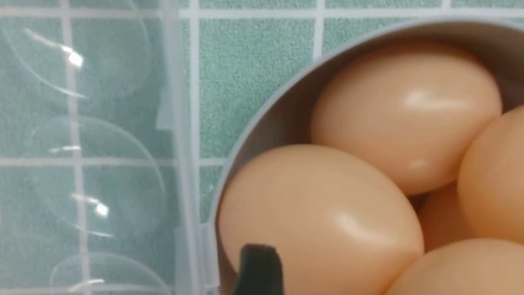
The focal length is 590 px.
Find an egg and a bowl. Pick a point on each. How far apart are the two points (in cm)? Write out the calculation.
Egg: pixel (406, 108), depth ≈ 15.2 cm
Bowl: pixel (280, 123), depth ≈ 18.0 cm
Difference in the image plane ≈ 2.9 cm
Depth difference = 18.0 − 15.2 = 2.8 cm
Straight-line distance = √(difference in the image plane² + depth difference²) = √(2.9² + 2.8²) = 4.0 cm
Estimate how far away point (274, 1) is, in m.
0.176
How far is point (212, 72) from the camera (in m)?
0.182
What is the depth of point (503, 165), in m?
0.141
